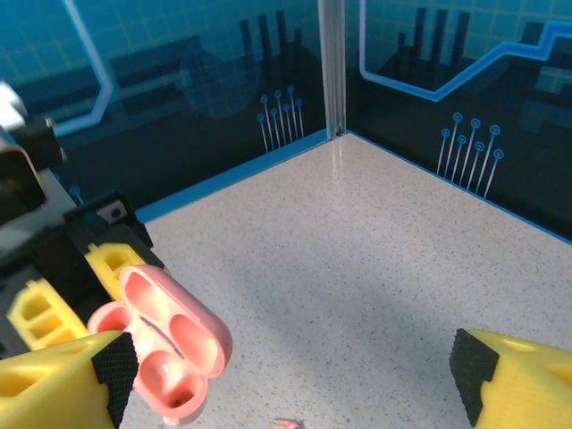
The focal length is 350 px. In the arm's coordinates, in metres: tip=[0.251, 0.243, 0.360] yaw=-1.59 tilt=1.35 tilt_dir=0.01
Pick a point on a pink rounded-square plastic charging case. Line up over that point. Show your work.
Pink rounded-square plastic charging case: pixel (183, 343)
Going straight down, the gripper lands: below the image
Error right in the image ≈ -0.048 m
Error up in the image ≈ 0.026 m
Image right, in the arm's axes = (cos(yaw), sin(yaw)) = (cos(-1.59), sin(-1.59)) = (-0.019, -1.000)
Image up, in the arm's axes = (-sin(yaw), cos(yaw)) = (1.000, -0.019)
Move = error right * image right + error up * image up = -0.048 * (-0.019, -1.000) + 0.026 * (1.000, -0.019) = (0.027, 0.048) m
Target = tip + move = (0.251, 0.243) + (0.027, 0.048) = (0.278, 0.291) m
Distance to move = sqrt(0.027^2 + 0.048^2) = 0.055 m
Lined up before moving (within 0.02 m)? 0.055 >= 0.02, so no
